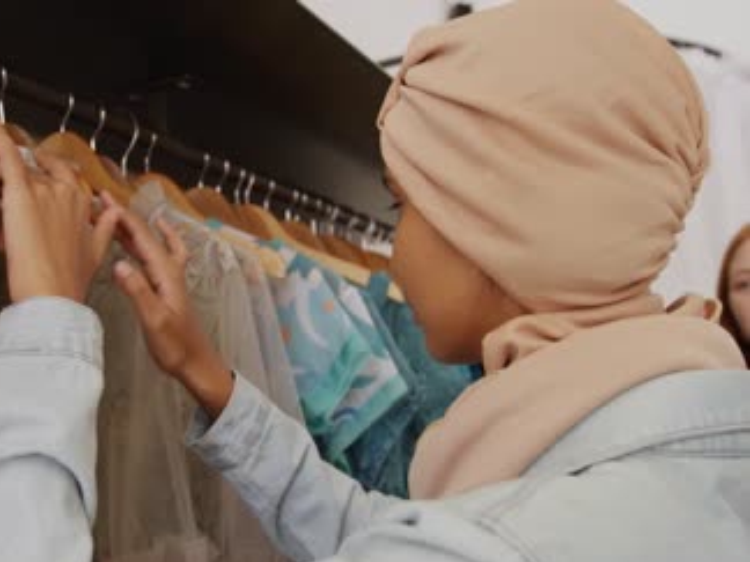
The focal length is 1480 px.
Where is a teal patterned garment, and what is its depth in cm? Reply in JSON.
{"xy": [413, 408], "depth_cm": 202.2}
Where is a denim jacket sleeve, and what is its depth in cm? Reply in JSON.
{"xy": [283, 477], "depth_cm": 168.0}
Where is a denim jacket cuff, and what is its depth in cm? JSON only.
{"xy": [47, 331], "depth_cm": 135.6}
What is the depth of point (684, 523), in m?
1.243
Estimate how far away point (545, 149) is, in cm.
136.1
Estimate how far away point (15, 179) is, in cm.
144.1
